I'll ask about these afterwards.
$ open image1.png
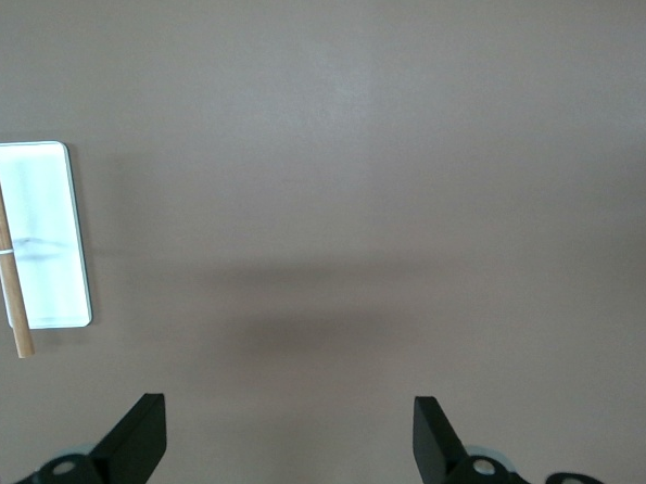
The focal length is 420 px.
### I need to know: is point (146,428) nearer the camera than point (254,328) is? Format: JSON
{"estimate": true}

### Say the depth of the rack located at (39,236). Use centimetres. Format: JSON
{"estimate_cm": 53.8}

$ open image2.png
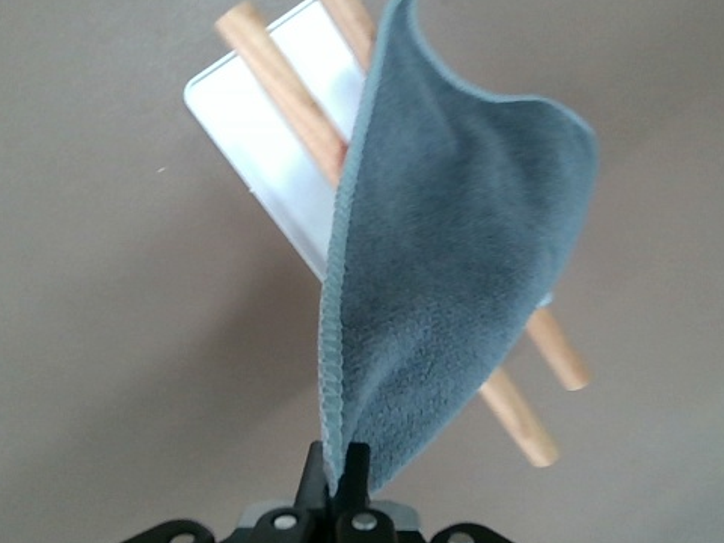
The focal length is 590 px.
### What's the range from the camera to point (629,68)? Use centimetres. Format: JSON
{"estimate_cm": 37.6}

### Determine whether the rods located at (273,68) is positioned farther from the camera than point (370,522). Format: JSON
{"estimate": true}

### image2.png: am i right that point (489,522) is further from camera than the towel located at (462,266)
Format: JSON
{"estimate": true}

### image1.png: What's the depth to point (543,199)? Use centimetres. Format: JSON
{"estimate_cm": 54.6}

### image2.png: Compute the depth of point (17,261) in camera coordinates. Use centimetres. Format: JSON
{"estimate_cm": 32.6}

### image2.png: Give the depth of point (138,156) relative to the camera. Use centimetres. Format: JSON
{"estimate_cm": 32.6}

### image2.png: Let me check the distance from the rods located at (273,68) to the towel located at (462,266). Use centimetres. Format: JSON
{"estimate_cm": 10.1}

